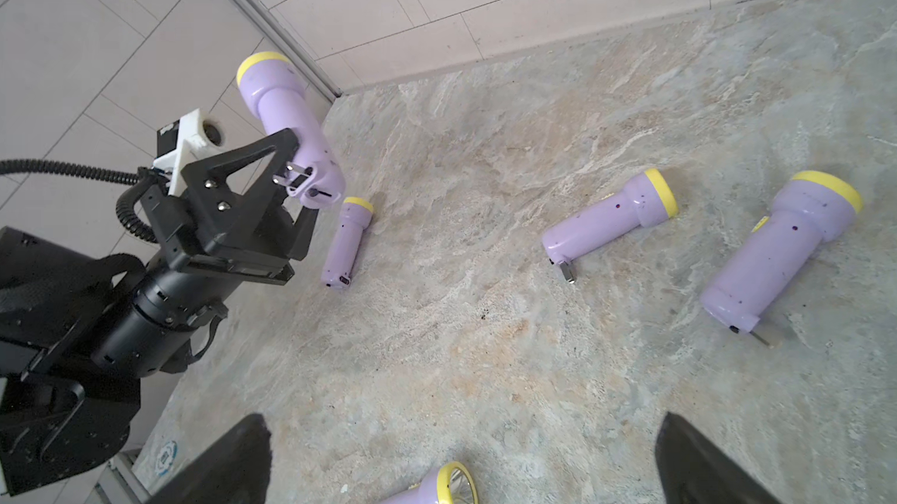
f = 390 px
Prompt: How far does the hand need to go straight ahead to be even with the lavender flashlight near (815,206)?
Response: 192 mm

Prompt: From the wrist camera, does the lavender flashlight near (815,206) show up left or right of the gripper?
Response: right

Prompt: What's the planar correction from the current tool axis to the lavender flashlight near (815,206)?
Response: right: 256 mm, down: 37 mm

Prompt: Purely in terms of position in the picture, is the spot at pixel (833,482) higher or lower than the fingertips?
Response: lower

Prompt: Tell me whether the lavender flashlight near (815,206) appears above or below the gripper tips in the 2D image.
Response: above

